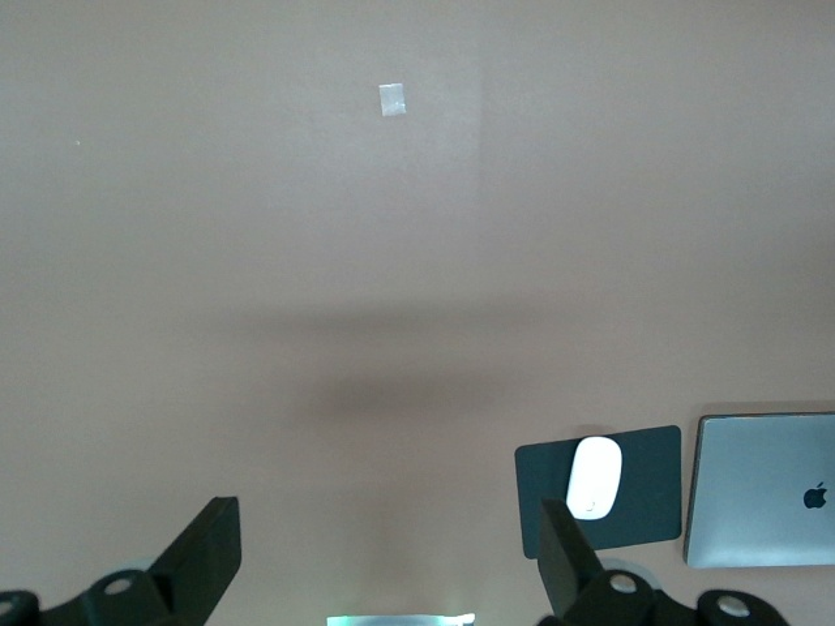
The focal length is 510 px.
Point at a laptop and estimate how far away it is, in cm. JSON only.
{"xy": [763, 470], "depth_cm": 62.4}
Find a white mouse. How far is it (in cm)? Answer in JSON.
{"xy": [598, 459], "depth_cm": 60.7}
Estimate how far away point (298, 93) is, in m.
0.516
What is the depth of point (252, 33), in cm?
50.1
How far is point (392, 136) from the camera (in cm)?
52.8
